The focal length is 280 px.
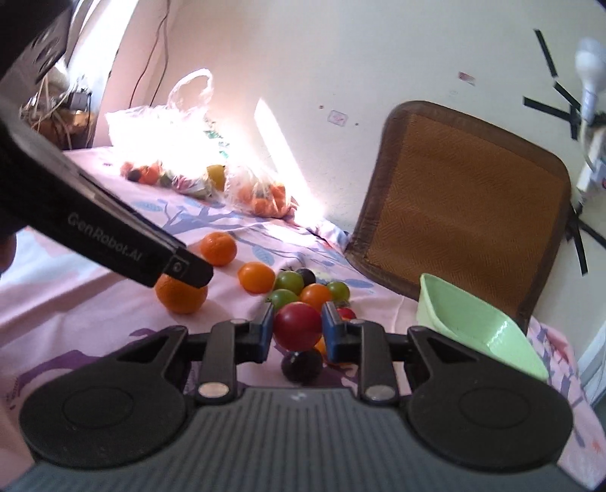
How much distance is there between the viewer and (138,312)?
0.596 feet

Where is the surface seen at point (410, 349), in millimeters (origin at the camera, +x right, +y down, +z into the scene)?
(37, 34, 82)

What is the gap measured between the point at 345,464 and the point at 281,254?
0.331m

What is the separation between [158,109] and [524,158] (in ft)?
2.186

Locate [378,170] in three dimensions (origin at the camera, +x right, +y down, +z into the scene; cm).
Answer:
(14.4, -13.0, 47.6)

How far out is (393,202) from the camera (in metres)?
0.473

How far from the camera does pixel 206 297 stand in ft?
0.757

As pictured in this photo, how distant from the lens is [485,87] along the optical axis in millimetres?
365

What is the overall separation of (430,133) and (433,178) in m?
0.080

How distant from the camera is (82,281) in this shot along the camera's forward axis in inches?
6.98

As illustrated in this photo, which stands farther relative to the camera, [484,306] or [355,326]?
[484,306]

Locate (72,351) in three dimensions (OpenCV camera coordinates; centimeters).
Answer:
(-14.1, 6.8, 12.6)

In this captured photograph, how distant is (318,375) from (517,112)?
1.739ft

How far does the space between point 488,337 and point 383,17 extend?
0.590m

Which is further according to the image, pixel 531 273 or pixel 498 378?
pixel 531 273

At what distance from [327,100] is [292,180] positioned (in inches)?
6.93

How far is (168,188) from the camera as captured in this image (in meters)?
0.440

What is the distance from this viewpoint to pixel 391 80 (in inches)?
17.06

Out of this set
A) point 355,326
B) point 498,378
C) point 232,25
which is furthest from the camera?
point 232,25

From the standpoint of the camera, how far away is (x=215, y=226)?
0.368 metres

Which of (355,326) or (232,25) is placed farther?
(232,25)

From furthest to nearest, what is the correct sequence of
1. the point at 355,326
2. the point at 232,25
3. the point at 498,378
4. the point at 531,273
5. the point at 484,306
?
the point at 232,25 → the point at 531,273 → the point at 484,306 → the point at 355,326 → the point at 498,378

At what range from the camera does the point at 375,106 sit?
1.502 ft
